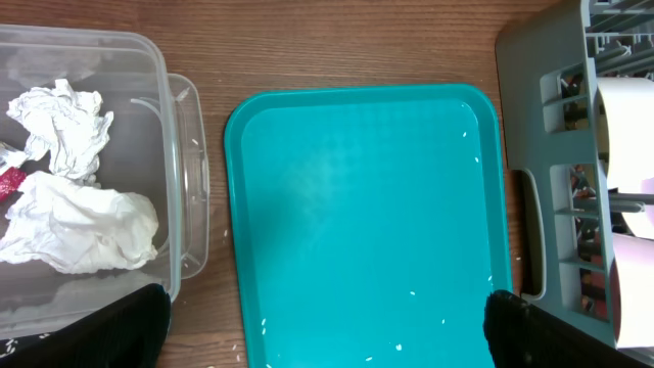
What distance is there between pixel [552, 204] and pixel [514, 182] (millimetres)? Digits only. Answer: 57
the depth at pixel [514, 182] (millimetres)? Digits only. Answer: 403
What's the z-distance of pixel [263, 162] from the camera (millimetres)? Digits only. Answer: 331
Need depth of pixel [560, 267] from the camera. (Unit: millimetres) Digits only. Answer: 356
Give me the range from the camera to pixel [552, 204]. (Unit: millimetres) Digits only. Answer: 354
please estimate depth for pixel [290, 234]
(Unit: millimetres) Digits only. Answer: 338
